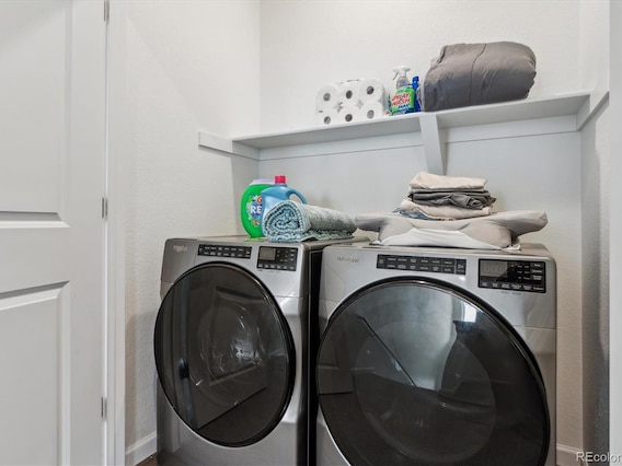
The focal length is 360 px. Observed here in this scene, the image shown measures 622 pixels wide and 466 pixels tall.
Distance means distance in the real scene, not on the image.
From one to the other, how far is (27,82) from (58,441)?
3.83 ft

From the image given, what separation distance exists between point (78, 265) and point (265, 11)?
1.84 meters

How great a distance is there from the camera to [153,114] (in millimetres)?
1537

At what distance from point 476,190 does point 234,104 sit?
1369 millimetres

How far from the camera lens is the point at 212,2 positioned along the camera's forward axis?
1.87 m

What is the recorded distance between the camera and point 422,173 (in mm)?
1460

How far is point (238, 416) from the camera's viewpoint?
1.24 meters

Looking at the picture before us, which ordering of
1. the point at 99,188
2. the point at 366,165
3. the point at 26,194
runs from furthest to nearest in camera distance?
the point at 366,165, the point at 99,188, the point at 26,194

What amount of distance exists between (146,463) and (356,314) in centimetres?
114

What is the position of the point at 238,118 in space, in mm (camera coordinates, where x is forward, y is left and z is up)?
(2063, 417, 651)

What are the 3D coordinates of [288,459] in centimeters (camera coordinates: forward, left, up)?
(116, 7, -72)

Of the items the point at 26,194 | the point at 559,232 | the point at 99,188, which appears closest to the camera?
the point at 26,194

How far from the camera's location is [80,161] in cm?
125

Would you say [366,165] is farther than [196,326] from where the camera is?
Yes

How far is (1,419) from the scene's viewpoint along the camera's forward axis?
1036mm

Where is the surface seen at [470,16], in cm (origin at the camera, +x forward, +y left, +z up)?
(173, -74, 101)

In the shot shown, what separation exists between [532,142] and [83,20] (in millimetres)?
1821

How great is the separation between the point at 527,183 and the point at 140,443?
1.97m

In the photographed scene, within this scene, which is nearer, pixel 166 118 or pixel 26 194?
pixel 26 194

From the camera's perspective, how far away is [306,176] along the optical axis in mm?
2088

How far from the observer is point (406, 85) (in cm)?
166

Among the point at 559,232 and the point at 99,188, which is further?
the point at 559,232

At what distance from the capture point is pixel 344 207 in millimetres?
1998
